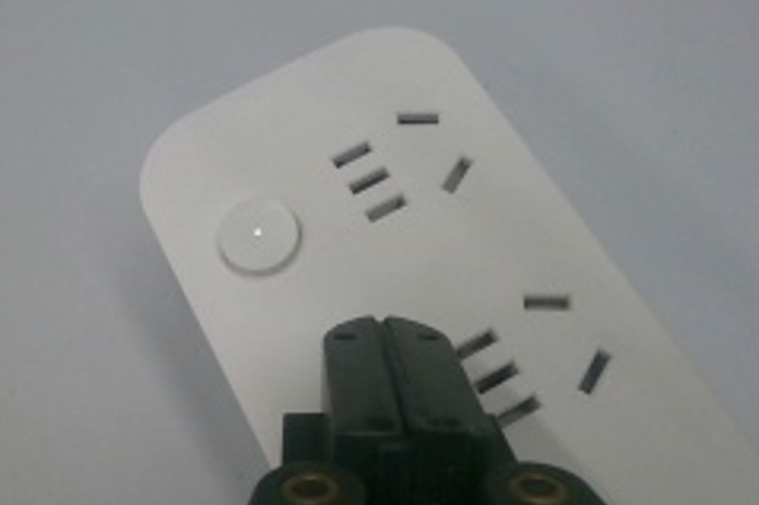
1. From the camera's view, which of the two is not the rightmost: the power strip or the round button at <258, 236>?
the round button
2. Using only one horizontal arrow key, which one, left or right, walks a crosshair from the power strip onto the round button at <258, 236>?
left
